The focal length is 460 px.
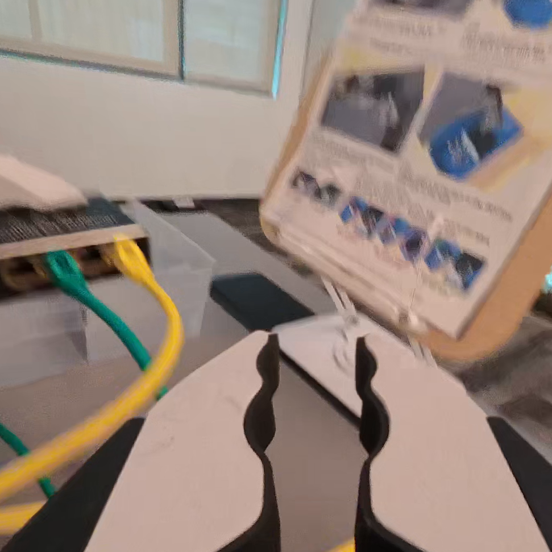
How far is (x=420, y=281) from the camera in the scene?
399mm

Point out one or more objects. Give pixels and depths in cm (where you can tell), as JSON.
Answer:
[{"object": "clear plastic box", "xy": [174, 265]}, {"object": "instruction board", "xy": [445, 100], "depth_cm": 42.6}, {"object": "green cord", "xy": [85, 295]}, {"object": "switch", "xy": [50, 229], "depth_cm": 25.9}]

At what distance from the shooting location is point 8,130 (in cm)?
277.8

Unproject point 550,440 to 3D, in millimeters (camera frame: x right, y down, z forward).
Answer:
(1053, 627, 1554)

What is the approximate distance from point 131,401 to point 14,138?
3.018 metres

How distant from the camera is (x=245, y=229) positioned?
3.233 m

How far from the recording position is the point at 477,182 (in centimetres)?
38.8

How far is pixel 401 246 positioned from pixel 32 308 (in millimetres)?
336

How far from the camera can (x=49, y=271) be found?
0.812 feet

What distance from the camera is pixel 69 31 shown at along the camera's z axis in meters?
2.856

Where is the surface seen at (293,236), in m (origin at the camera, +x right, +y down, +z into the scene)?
(0.024, -0.037, 0.517)

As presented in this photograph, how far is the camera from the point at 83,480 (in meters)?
0.079

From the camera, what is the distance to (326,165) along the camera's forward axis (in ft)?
1.698

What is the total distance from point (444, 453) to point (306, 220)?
444mm

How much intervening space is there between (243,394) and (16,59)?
3077 mm
